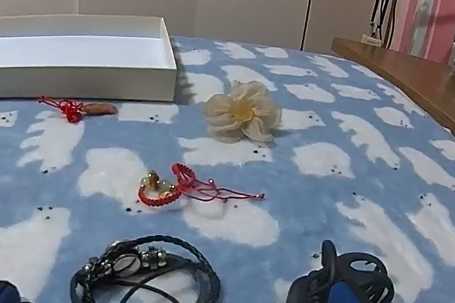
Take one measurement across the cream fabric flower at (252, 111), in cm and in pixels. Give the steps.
Actual size ≈ 7.0 cm
Opposite edges: (203, 110), (281, 112)
Size in the image = √((281 - 203)² + (112 - 110)²) = 78 px
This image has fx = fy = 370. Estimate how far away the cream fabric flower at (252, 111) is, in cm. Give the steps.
Distance from the camera = focal length · actual size / size in the image = 370 · 7.0 / 78 = 33.2 cm
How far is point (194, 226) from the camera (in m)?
0.22
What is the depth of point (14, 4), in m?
1.10
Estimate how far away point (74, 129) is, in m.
0.30
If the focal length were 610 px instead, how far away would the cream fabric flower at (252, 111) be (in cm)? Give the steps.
Distance from the camera = focal length · actual size / size in the image = 610 · 7.0 / 78 = 54.7 cm
